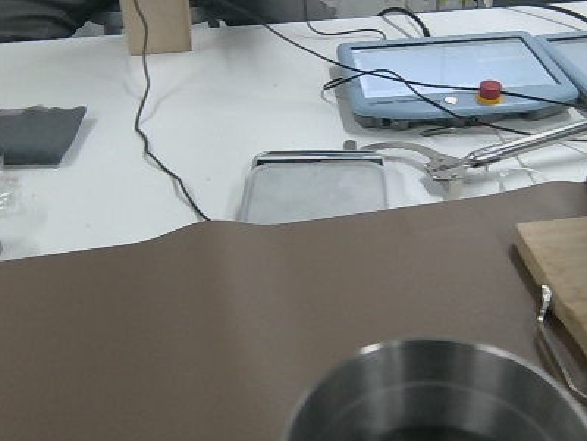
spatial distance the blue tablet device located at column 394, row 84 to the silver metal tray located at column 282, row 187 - 27.5 centimeters
